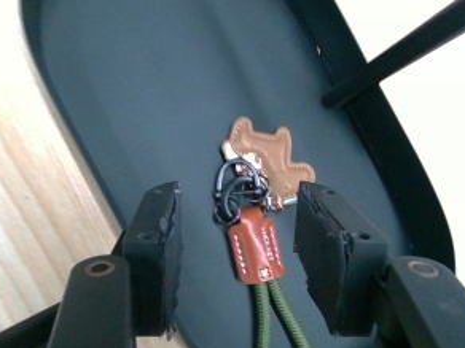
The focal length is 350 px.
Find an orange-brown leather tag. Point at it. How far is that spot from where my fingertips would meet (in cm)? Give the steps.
Where the fingertips would meet: pixel (237, 210), depth ≈ 11.2 cm
Orange-brown leather tag: pixel (253, 237), depth ≈ 18.9 cm
Ahead = object depth - fingertip depth = 18.9 - 11.2 = 7.7 cm
Right of the fingertips ≈ 1.5 cm
Down from the fingertips ≈ 1.9 cm
Total distance = √(ahead² + right² + down²) = √(7.7² + 1.5² + 1.9²) = 8.1 cm
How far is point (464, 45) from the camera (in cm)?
23.5
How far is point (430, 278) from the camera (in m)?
0.06
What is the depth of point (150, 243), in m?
0.07
